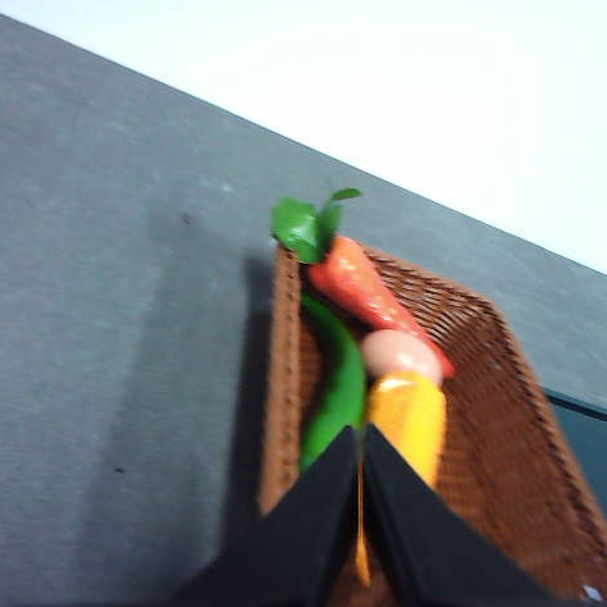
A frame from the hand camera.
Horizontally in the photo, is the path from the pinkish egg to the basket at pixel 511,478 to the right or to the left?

right

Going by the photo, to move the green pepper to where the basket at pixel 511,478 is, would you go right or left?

right

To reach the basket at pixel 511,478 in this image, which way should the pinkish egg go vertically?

down

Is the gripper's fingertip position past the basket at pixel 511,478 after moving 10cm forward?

no

